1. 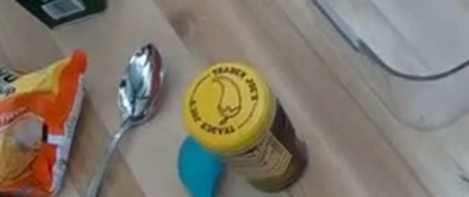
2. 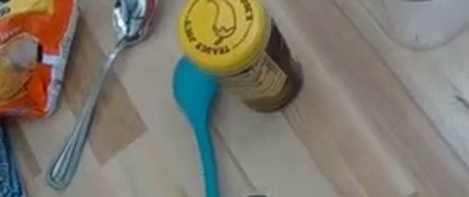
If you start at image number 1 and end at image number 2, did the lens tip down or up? Down.
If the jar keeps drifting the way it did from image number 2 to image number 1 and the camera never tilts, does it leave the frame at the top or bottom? Bottom.
